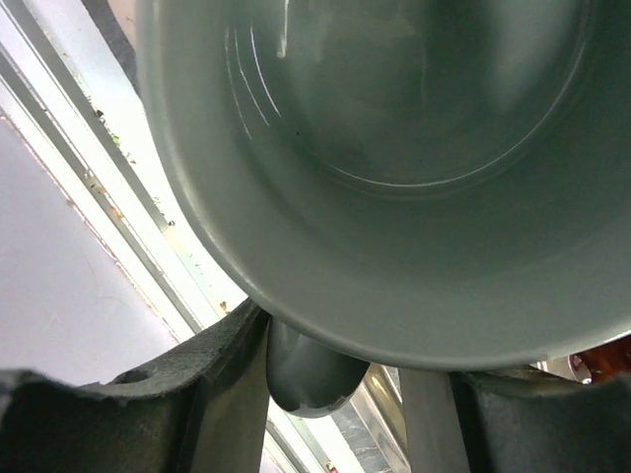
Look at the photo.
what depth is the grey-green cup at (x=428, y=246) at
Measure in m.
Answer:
I'd say 0.090 m.
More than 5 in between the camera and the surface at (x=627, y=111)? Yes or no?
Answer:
No.
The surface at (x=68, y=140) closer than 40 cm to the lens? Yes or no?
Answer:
Yes.
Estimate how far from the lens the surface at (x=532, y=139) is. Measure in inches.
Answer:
Maybe 4.2 in.
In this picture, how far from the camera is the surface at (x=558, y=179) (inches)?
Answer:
Around 3.5 in.
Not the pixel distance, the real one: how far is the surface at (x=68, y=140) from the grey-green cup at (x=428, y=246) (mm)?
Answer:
Around 178 mm.
